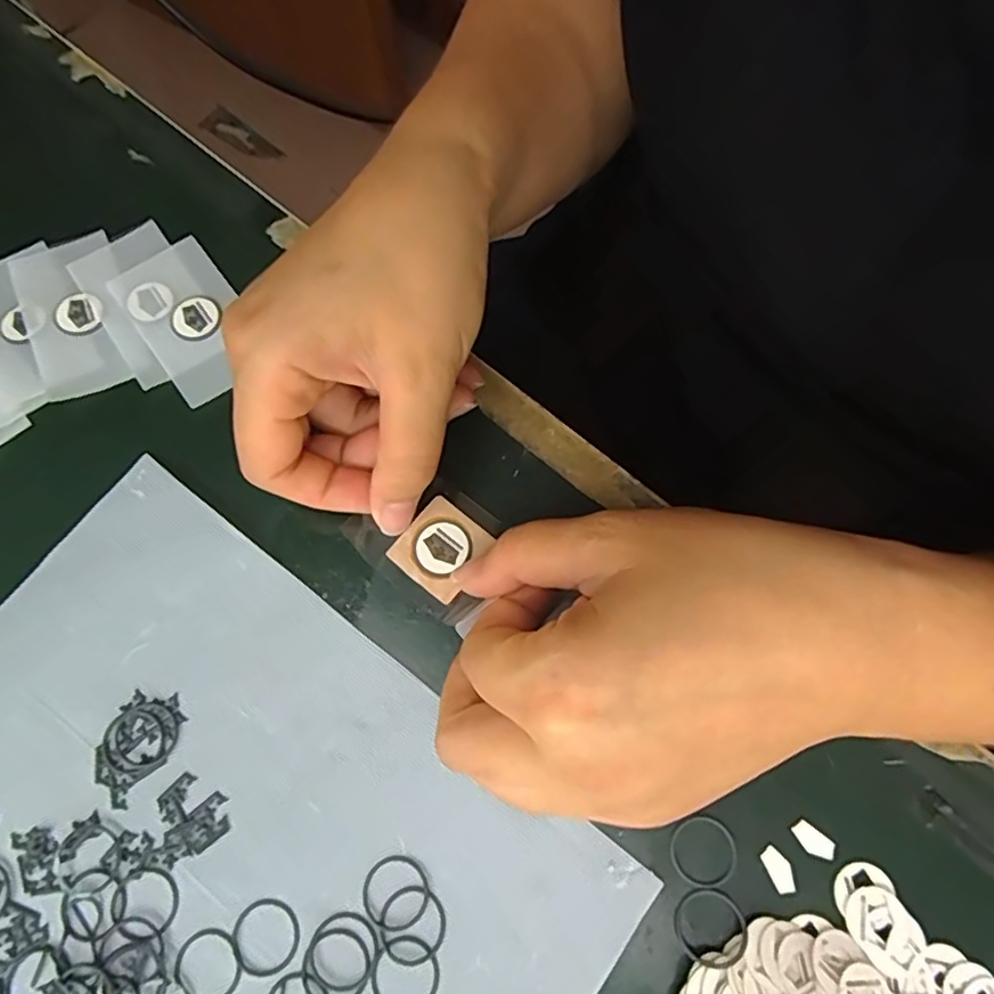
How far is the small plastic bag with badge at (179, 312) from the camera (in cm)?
26.4
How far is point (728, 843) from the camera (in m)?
0.202
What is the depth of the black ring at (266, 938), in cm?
20.1
